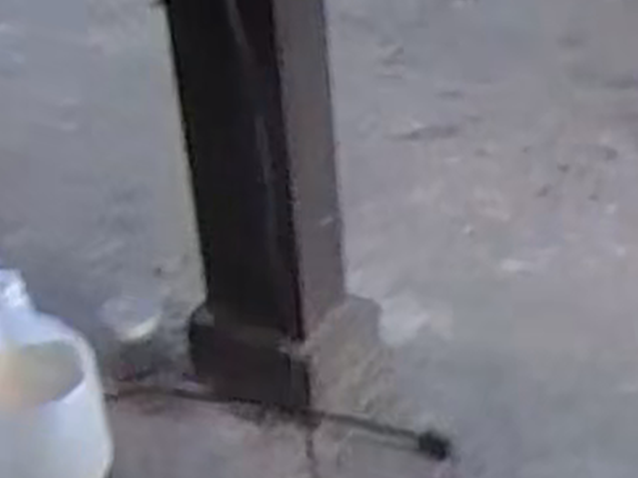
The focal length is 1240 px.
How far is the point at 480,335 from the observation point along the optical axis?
1.843 meters

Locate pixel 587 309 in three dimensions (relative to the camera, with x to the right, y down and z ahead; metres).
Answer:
(0.408, 0.107, 1.877)

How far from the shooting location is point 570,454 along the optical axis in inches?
62.96

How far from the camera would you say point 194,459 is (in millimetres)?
1632

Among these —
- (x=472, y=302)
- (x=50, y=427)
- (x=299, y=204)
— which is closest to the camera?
(x=50, y=427)

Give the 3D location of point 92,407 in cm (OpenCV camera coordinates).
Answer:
(-28.2, 21.1, 160.0)

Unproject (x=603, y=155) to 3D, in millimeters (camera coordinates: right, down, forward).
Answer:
(583, -170, 2516)

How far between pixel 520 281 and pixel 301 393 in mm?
492

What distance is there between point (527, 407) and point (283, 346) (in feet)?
1.113

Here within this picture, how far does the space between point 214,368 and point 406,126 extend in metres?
1.092

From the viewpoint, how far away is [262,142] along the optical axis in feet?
5.825

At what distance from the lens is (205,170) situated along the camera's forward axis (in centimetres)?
191.5

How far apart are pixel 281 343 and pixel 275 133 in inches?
11.42

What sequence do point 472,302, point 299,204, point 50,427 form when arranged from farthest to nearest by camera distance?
point 472,302 → point 299,204 → point 50,427

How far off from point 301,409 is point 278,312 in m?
0.276

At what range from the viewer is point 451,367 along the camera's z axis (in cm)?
175.9

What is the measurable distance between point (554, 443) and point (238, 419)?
1.390 ft

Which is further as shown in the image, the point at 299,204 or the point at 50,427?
the point at 299,204

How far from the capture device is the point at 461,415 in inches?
65.83

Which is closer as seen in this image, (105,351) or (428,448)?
(428,448)

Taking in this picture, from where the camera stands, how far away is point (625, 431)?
63.66 inches

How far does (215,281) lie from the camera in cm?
204.8

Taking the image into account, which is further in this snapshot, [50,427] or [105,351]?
[105,351]
